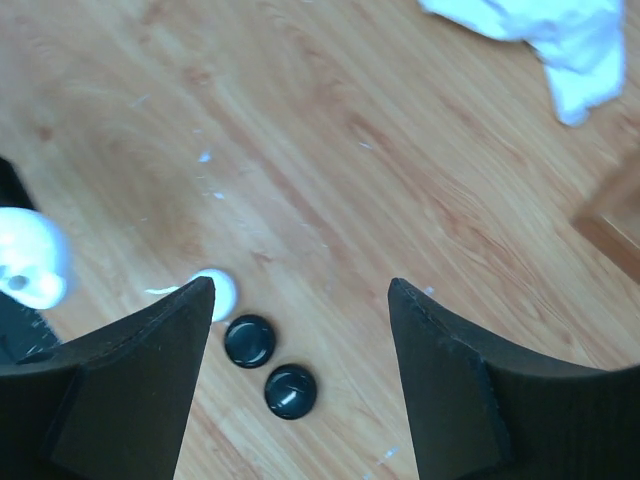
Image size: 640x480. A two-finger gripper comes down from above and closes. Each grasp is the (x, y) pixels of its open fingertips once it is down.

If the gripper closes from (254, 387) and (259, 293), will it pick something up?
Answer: Yes

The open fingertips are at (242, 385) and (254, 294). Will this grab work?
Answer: Yes

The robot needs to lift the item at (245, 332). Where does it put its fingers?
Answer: [[251, 384], [255, 295]]

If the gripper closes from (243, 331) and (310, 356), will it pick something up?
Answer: No

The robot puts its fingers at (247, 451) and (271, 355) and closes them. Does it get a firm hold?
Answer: No

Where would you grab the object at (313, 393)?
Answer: [[276, 434], [303, 342]]

